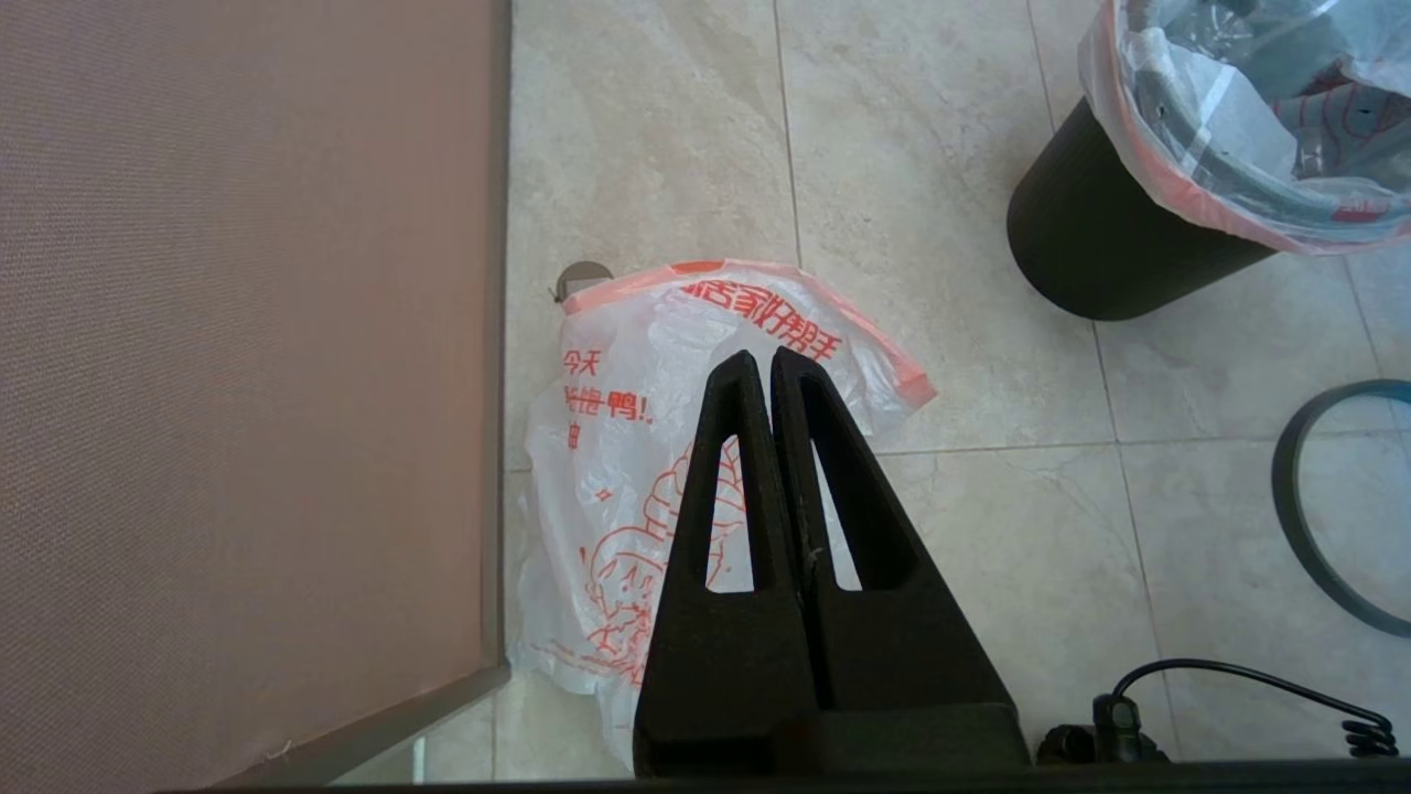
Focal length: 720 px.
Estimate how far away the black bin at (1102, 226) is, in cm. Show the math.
Actual size ≈ 18.7 cm
Endpoints: (1030, 169), (1185, 293)
Size in the image = √((1185 - 1030)² + (293 - 169)²) = 198 px
Distance = focal length × actual size / size in the image = 720 × 18.7 / 198 = 68.0 cm
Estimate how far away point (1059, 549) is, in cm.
68.6
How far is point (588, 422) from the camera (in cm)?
49.3
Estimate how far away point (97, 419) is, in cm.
24.3
